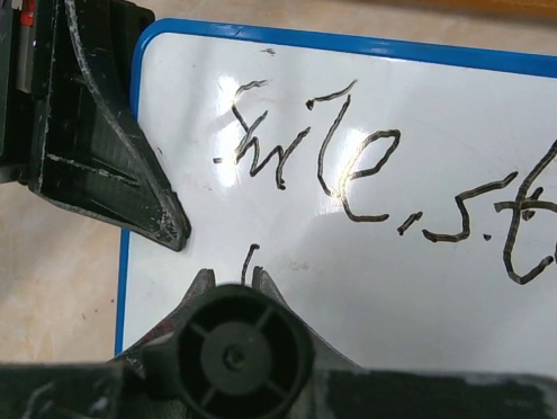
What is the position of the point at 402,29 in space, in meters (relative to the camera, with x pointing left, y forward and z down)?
(-0.096, 0.354, -0.140)

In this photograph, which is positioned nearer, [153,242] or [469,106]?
[469,106]

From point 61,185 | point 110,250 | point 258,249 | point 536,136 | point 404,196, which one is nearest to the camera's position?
point 536,136

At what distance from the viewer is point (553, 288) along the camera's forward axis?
13.9 cm

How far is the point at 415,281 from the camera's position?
0.523 feet

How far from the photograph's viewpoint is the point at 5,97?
0.195 m

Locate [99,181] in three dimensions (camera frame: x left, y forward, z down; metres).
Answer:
(0.088, 0.213, -0.014)

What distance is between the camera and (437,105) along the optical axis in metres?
0.148

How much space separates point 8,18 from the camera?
0.187 meters

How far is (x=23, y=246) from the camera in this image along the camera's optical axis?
394 millimetres

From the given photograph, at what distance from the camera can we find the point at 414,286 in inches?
6.29

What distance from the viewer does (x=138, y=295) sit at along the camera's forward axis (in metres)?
0.229

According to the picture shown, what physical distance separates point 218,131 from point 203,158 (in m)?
0.015

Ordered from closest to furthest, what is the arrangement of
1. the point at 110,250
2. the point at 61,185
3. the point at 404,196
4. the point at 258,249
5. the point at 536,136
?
the point at 536,136
the point at 404,196
the point at 258,249
the point at 61,185
the point at 110,250

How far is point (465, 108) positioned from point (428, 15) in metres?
0.245

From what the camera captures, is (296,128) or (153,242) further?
(153,242)

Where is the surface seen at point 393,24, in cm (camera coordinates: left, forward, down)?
(-9.1, 35.9, -14.7)

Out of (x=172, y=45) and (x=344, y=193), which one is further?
(x=172, y=45)

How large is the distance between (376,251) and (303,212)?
32 millimetres

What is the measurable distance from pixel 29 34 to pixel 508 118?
0.630ft

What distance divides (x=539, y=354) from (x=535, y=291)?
2.1cm

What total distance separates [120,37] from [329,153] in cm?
12.3

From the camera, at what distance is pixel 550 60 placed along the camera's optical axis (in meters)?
0.131
